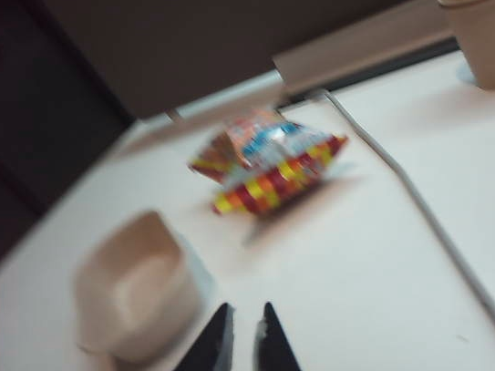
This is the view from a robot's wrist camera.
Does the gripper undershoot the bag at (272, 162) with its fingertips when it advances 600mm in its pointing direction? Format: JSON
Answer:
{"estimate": false}
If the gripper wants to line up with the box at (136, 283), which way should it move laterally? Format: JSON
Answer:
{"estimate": "left"}
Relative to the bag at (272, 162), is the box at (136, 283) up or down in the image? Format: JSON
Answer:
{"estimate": "down"}
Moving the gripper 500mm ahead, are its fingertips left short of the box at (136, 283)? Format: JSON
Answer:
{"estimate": false}
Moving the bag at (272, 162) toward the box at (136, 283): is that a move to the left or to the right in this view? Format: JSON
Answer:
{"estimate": "left"}
